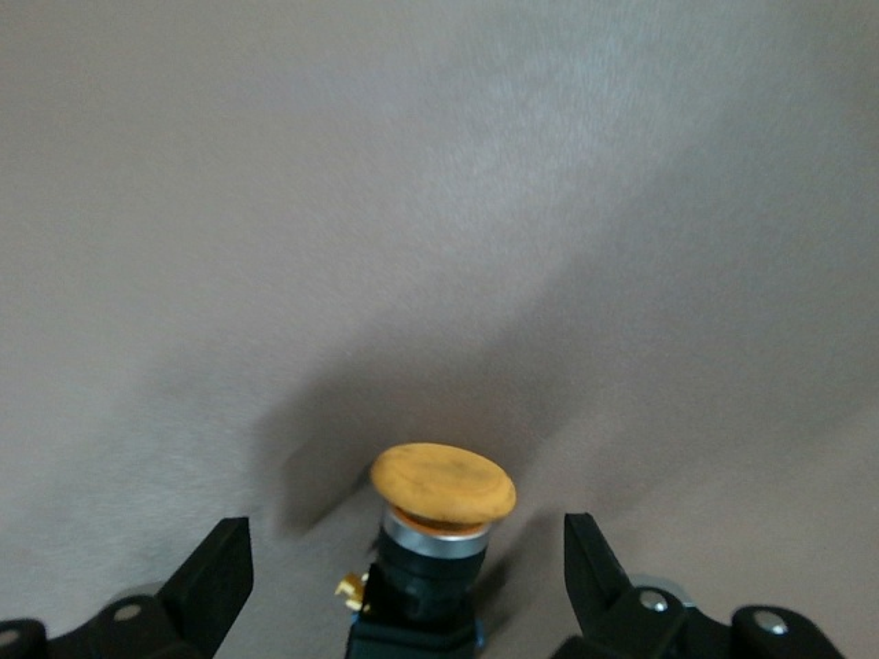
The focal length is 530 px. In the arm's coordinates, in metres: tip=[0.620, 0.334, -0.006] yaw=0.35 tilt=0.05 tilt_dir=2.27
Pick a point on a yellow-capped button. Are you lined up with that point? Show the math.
Yellow-capped button: at (440, 515)
Spot straight below the gripper: (407, 525)
Gap right in the image: about 0.012 m
Gap up in the image: about 0.017 m
Image right, in the arm's axes = (cos(yaw), sin(yaw)) = (cos(0.35), sin(0.35)) = (0.939, 0.343)
Image up, in the arm's axes = (-sin(yaw), cos(yaw)) = (-0.343, 0.939)
Move = gap right * image right + gap up * image up = 0.012 * (0.939, 0.343) + 0.017 * (-0.343, 0.939) = (0.005, 0.020) m
Target = tip + move = (0.620, 0.334) + (0.005, 0.020) = (0.625, 0.354) m
Distance to move = sqrt(0.005^2 + 0.020^2) = 0.021 m
Lined up (within 0.02 m)? 0.021 >= 0.02, so no
